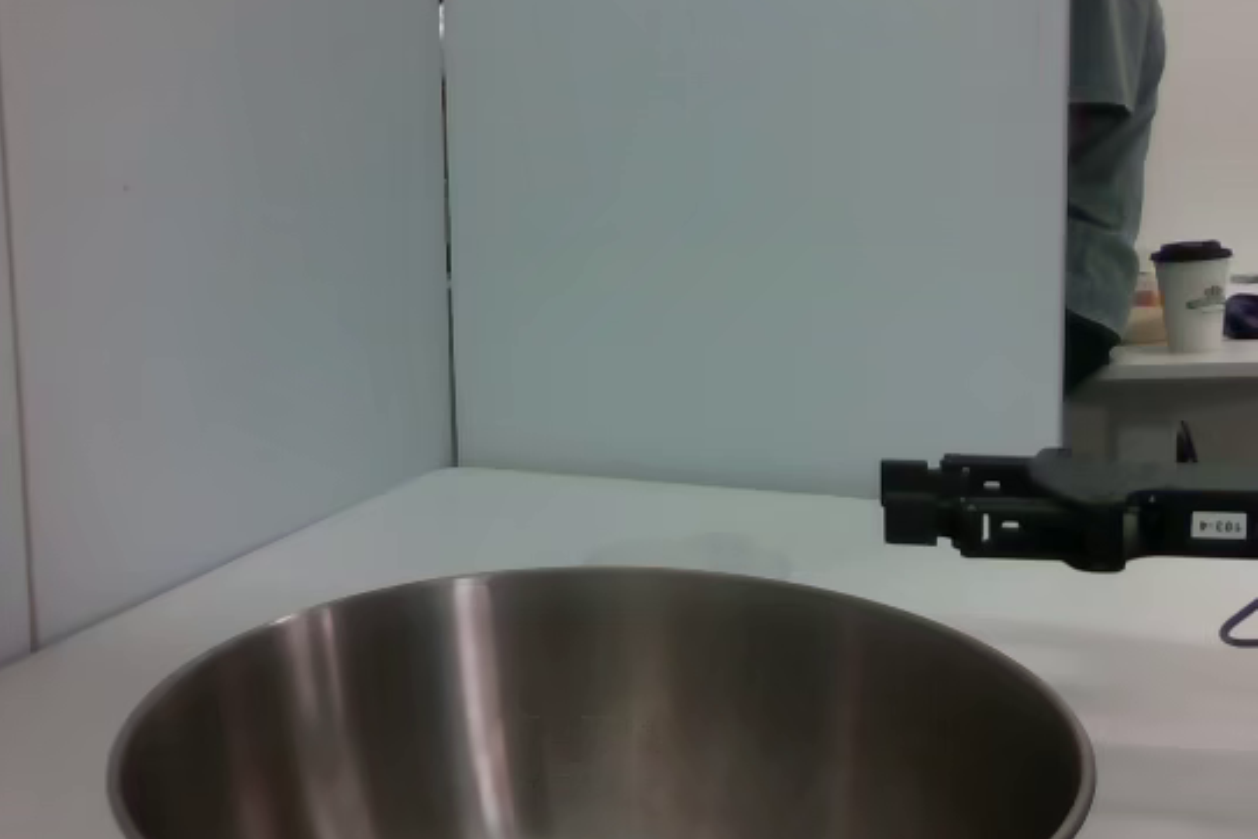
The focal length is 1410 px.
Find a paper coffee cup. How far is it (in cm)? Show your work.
Position in the image: (1189, 293)
Opposite edges: (1191, 242), (1191, 352)
Size in the image = 352 - 242 = 110 px
Physical size ≈ 12.0 cm
Distance = focal length × physical size / size in the image = 1410 × 12.0 / 110 = 153.8 cm
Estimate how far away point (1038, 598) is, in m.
0.667
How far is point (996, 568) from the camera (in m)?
0.715
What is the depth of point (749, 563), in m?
0.741
